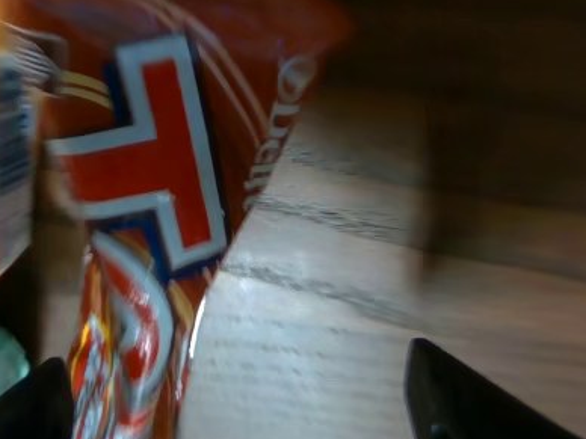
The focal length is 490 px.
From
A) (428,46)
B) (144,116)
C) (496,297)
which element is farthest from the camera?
(496,297)

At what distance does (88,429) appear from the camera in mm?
101

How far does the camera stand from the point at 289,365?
12.4cm

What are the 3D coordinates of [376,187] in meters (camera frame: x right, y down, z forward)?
(0.017, -0.006, 0.103)

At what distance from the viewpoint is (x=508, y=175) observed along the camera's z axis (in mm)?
100

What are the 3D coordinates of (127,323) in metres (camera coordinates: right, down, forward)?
(-0.027, 0.017, 0.078)

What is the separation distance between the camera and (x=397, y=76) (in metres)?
0.093

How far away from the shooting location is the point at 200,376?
12.8 centimetres

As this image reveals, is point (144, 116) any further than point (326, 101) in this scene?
No

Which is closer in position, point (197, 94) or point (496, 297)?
point (197, 94)

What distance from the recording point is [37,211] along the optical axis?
110 mm

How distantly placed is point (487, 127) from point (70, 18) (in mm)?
75

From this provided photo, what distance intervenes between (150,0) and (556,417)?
0.416 ft

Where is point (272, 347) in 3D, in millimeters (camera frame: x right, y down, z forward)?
(-5, 32, 123)

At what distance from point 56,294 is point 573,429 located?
13.1 cm

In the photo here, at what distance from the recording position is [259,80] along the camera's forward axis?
70mm

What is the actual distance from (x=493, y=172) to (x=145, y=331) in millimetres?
72

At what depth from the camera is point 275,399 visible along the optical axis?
0.425 ft

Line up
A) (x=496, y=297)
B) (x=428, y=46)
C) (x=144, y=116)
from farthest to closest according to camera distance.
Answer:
(x=496, y=297), (x=428, y=46), (x=144, y=116)

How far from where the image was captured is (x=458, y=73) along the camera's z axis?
93mm

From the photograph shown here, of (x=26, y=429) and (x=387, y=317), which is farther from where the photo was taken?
(x=387, y=317)

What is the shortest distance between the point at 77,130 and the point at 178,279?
0.090 ft

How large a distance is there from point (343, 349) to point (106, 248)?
6.9cm
